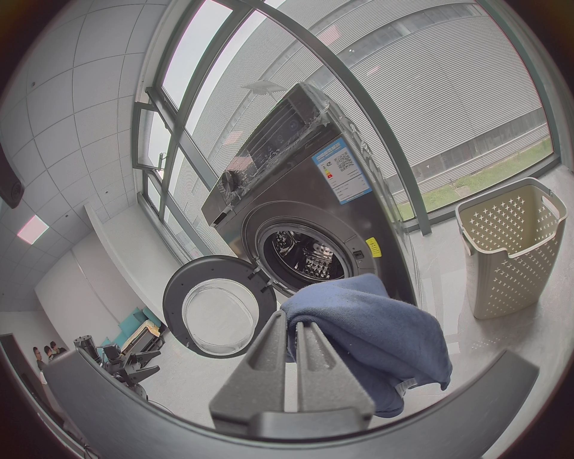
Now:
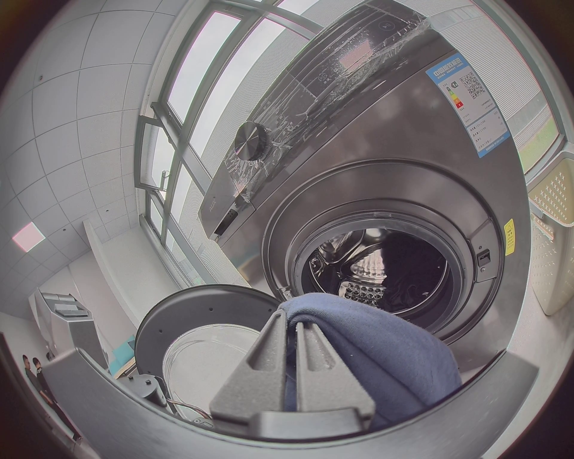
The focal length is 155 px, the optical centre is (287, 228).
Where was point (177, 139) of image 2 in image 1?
[172, 124]
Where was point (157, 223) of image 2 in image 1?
[155, 200]
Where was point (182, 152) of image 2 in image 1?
[178, 137]
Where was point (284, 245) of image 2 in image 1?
[253, 233]
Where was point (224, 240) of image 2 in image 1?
[219, 227]
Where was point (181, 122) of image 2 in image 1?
[176, 107]
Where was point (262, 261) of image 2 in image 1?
[243, 241]
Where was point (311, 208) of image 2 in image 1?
[264, 217]
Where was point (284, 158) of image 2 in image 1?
[247, 193]
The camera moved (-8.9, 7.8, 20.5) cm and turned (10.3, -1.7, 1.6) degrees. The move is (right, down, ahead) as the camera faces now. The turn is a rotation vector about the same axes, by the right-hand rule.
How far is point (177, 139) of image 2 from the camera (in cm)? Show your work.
Same point in image 1: (172, 124)
Lens distortion: too large to triangulate
Estimated depth ~ 132.9 cm
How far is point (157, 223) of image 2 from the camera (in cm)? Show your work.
Same point in image 1: (155, 200)
Lens distortion: too large to triangulate
Estimated depth ~ 285.2 cm
